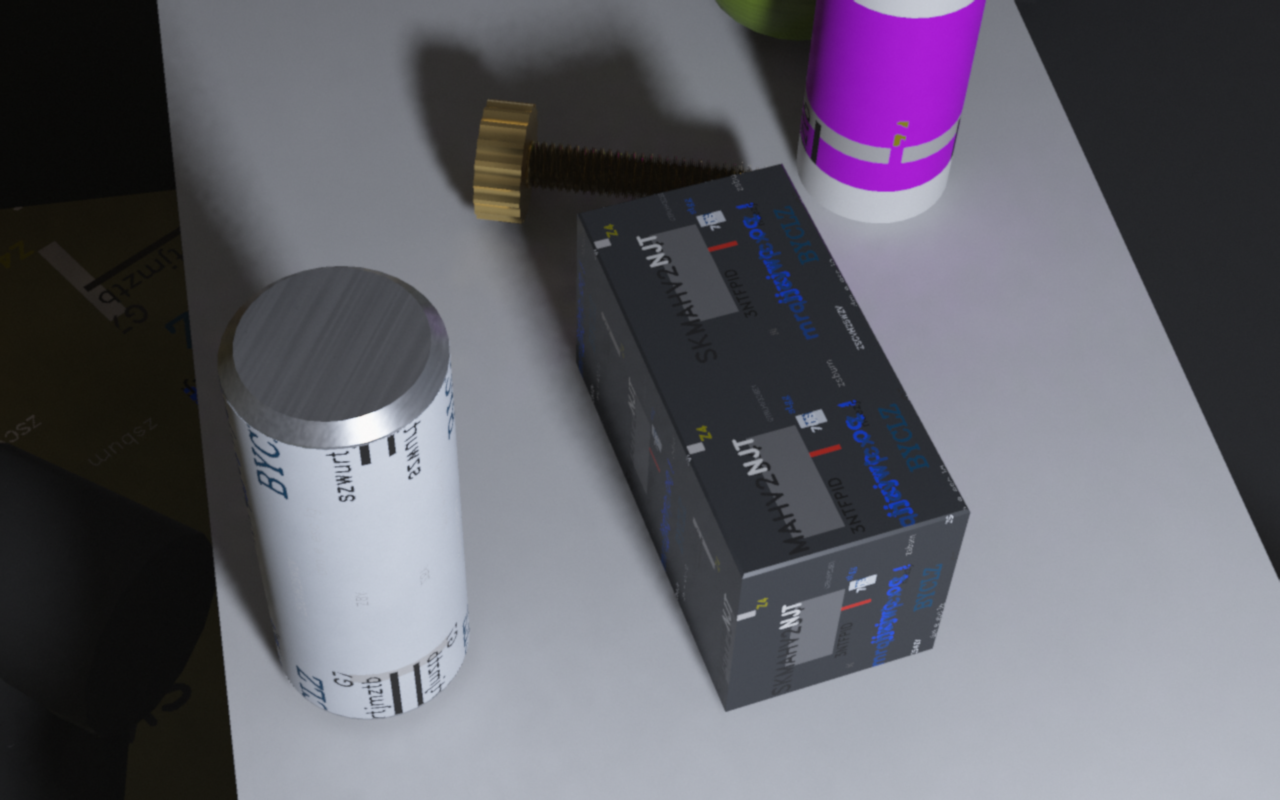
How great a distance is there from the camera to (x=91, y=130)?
1.207 meters

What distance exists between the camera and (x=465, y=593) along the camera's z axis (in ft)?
1.835

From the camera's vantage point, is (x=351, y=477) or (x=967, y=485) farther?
(x=967, y=485)

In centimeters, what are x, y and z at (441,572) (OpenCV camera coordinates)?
(-5.0, 4.4, 52.7)

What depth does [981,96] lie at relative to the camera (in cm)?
72.0

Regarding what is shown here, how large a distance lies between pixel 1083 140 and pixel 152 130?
1.694 meters

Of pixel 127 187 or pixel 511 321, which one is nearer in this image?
pixel 511 321

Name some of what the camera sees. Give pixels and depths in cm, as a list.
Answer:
- bolt (561, 168): 66.4 cm
- can (351, 485): 47.6 cm

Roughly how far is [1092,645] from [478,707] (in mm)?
173

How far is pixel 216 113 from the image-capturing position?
70.5cm

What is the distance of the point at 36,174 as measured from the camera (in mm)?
1227

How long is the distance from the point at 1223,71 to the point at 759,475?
7.813 ft

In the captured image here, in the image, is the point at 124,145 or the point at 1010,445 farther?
the point at 124,145

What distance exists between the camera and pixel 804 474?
53.6 centimetres

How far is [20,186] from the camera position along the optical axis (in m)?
1.232

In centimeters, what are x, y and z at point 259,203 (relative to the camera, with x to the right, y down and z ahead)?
(-12.4, -6.4, 68.1)

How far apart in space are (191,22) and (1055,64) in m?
2.164

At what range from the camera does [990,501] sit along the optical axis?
618 millimetres
